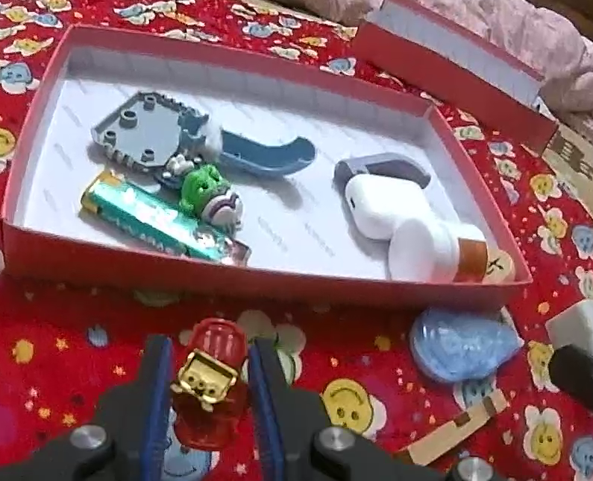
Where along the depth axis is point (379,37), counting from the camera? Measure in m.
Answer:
0.514
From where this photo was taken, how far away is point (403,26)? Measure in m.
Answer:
0.633
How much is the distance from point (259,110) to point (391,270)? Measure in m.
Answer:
0.144
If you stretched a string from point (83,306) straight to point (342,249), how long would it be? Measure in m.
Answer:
0.138
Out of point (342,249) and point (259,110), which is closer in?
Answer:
point (342,249)
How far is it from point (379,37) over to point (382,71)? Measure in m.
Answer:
0.043
